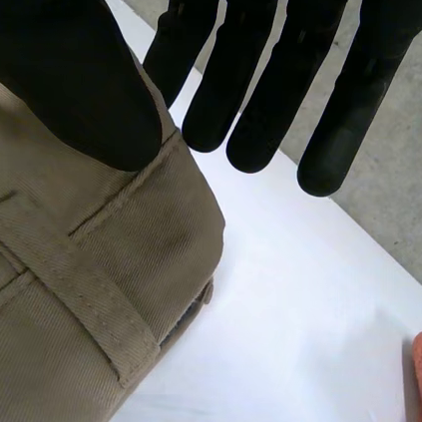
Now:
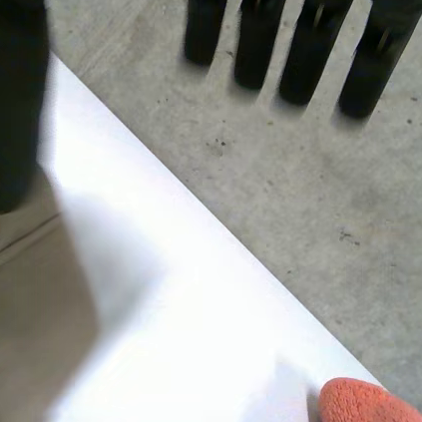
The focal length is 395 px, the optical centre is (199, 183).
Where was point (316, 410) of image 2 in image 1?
[410, 353]
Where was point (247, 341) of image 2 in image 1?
[351, 295]
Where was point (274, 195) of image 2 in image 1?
[381, 172]
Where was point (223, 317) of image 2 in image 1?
[331, 275]
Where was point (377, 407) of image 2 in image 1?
out of view
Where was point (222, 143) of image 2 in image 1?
hidden
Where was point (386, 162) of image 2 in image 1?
out of view
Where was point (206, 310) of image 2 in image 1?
[316, 268]
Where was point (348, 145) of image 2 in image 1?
out of view
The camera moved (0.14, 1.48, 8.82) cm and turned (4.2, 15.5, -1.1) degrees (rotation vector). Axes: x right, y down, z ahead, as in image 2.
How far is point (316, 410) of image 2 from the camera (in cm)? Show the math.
In image 1: (410, 353)
Lens distortion: small
Without the rotation = (410, 353) rotated by (-4.2, -15.5, 1.1) degrees = (289, 373)
Disparity in y = 373 - 410 = -37 px
Pixels from centre = 373 - 183 = 190 px
Depth = (focal length · move down - pixels from centre · move ahead) / disparity = (395 · 1.48 - 190 · 8.82) / (-37) = (584.6 - 1675.8) / (-37) = -1091.2 / (-37) = 29.5 cm
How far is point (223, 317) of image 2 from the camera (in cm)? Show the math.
In image 1: (331, 275)
Lens distortion: small
Without the rotation = (331, 275) rotated by (-4.2, -15.5, 1.1) degrees = (219, 302)
Disparity in y = 302 - 317 = -15 px
Pixels from centre = 302 - 183 = 119 px
Depth = (focal length · move down - pixels from centre · move ahead) / disparity = (395 · 1.48 - 119 · 8.82) / (-15) = (584.6 - 1049.58) / (-15) = -464.98 / (-15) = 31.0 cm
